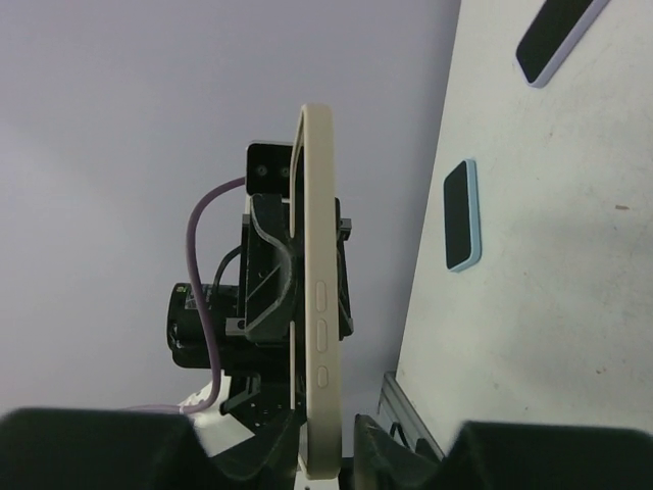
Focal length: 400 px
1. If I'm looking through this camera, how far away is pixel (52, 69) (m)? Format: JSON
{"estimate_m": 0.477}
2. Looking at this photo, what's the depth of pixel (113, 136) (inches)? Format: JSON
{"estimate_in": 19.8}
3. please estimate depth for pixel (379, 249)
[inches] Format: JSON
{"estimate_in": 24.3}
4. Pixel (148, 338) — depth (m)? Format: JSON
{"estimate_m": 0.596}
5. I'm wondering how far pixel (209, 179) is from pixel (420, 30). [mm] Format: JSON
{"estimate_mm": 350}
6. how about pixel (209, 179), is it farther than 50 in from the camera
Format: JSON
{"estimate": false}
